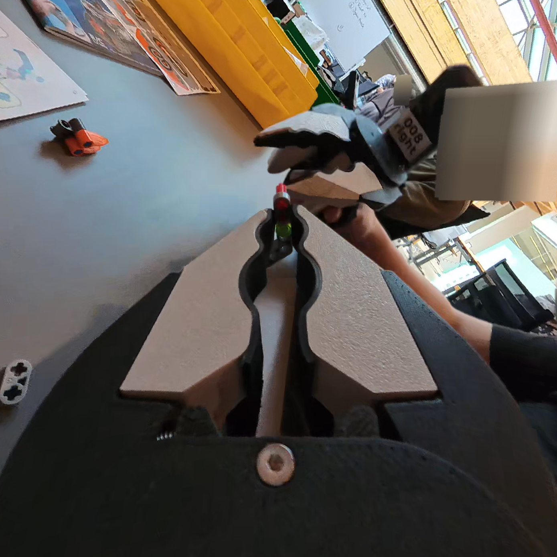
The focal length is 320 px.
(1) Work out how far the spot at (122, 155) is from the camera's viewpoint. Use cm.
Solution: 22.0 cm
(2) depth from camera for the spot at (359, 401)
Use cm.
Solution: 6.7 cm
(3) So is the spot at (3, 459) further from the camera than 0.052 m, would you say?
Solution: yes
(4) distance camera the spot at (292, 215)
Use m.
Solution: 0.123 m
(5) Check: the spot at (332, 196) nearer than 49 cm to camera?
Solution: yes
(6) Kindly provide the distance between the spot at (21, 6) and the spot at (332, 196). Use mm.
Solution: 256 mm
